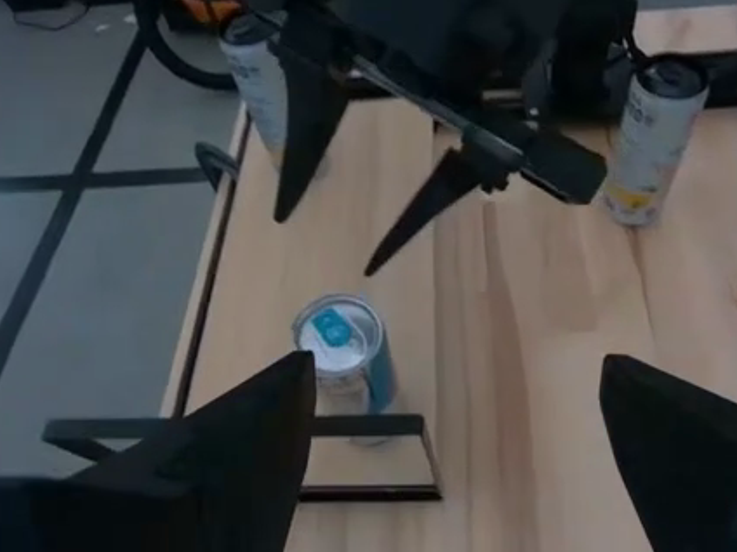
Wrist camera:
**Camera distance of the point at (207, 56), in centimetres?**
221.9

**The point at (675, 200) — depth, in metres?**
0.533

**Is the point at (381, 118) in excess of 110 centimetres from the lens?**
no

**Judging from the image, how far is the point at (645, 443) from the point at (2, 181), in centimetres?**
236.7

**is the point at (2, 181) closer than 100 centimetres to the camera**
no

